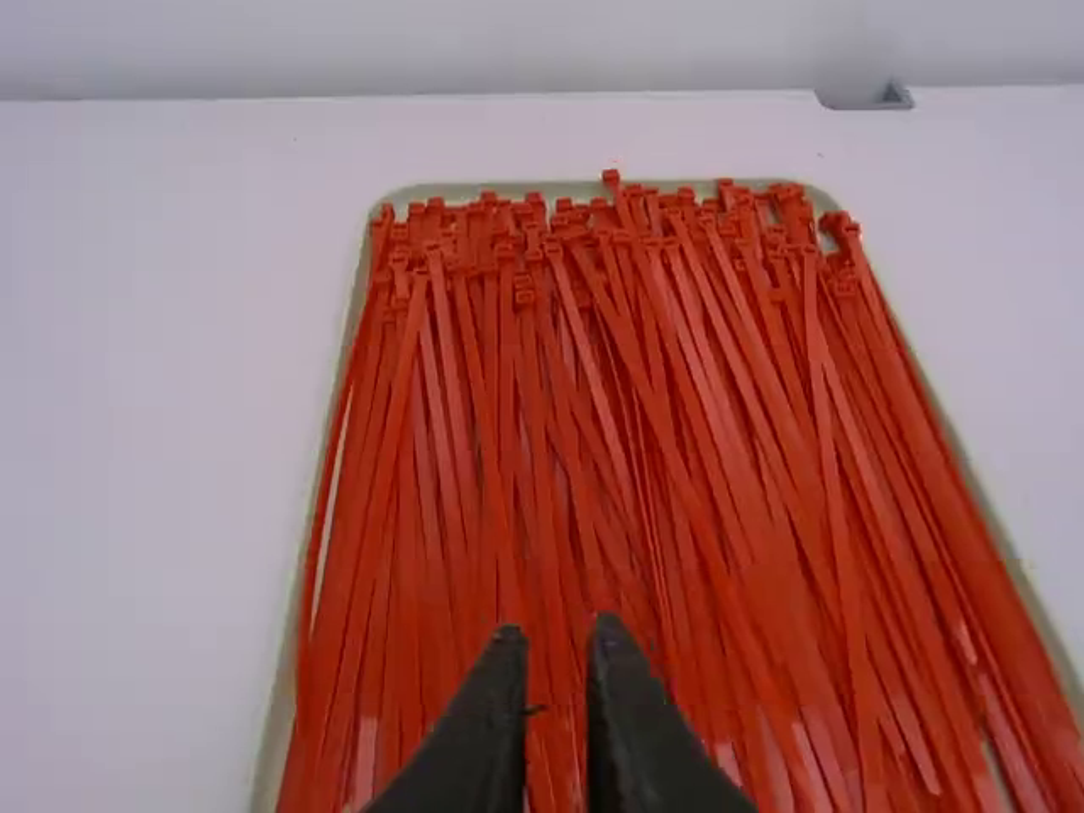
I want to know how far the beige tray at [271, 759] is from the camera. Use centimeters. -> 20.2 cm
